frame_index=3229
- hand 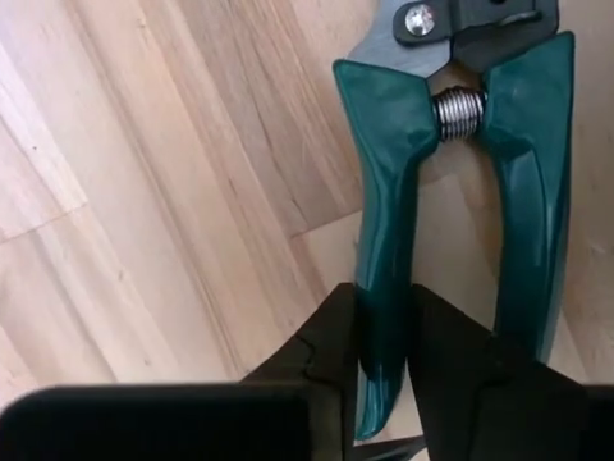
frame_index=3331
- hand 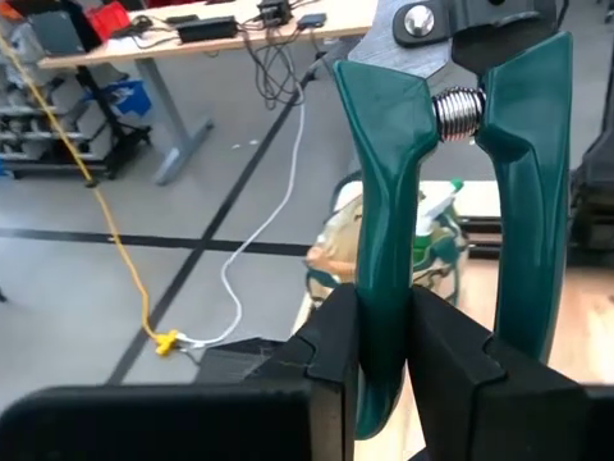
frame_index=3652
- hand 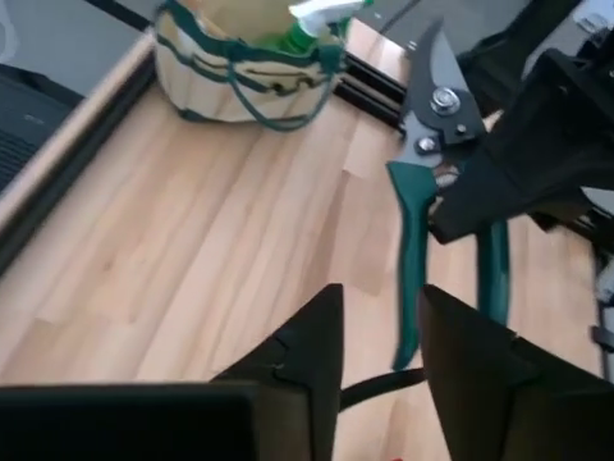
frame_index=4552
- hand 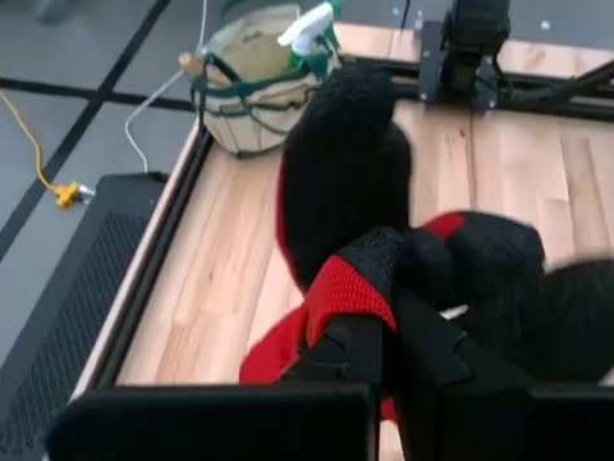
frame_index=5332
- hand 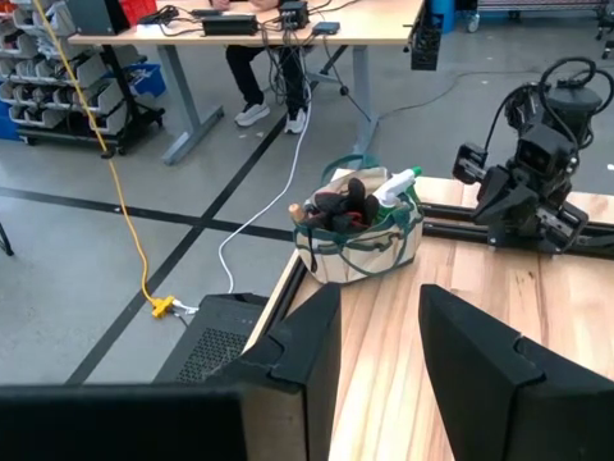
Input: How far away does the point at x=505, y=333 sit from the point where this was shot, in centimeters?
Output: 7.1
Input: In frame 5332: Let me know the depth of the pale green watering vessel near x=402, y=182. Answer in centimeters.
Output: 63.1
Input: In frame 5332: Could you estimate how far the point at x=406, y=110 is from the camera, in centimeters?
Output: 288.6
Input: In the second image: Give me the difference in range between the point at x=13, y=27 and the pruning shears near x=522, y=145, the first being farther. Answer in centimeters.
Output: 211.8
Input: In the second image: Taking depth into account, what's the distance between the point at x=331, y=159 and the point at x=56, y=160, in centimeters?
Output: 180.3
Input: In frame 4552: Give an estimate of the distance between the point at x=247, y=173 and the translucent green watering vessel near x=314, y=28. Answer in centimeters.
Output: 21.4
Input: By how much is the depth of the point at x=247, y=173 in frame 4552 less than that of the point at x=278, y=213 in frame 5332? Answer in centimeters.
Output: 163.3
